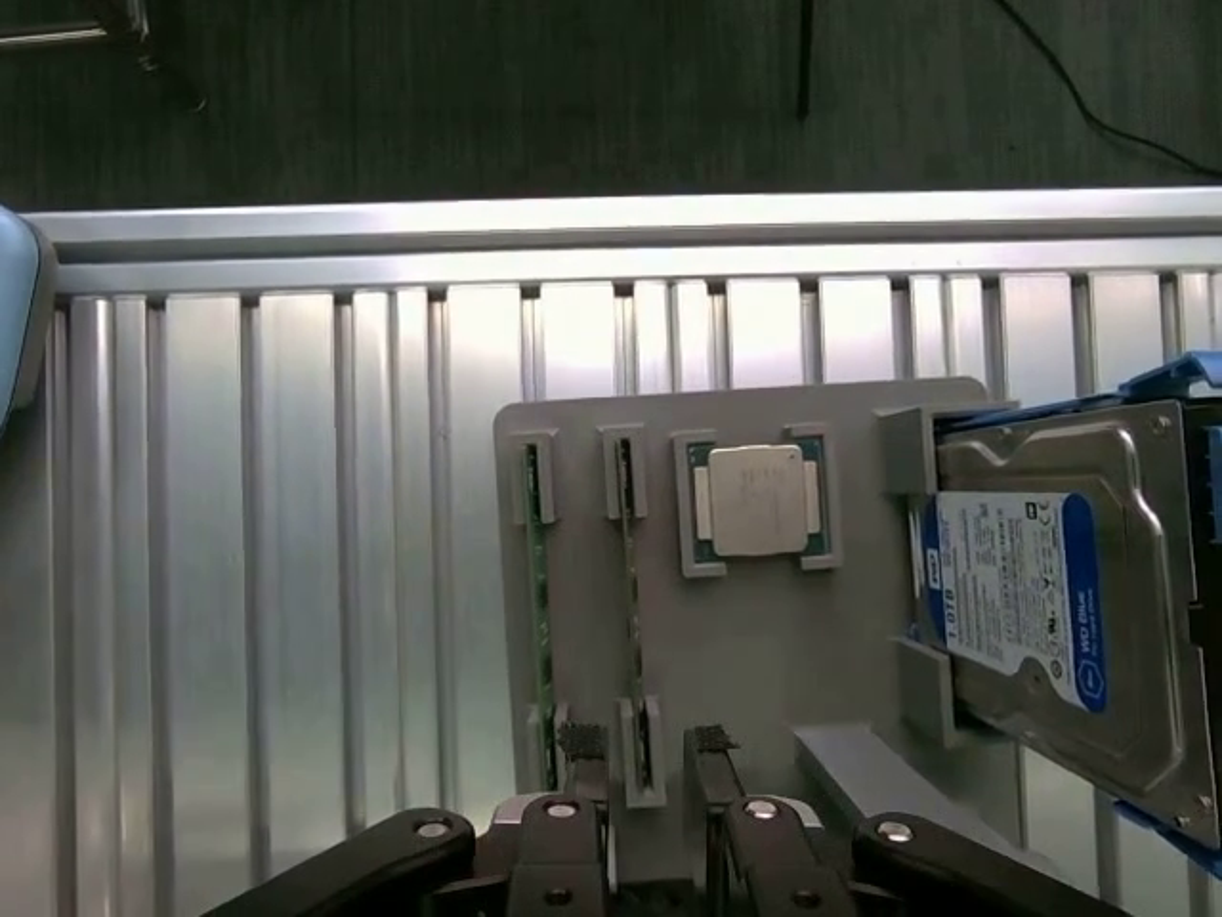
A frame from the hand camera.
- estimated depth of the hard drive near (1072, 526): 0.203 meters
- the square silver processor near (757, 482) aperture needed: 0.038 meters
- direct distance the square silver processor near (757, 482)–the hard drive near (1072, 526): 0.117 meters
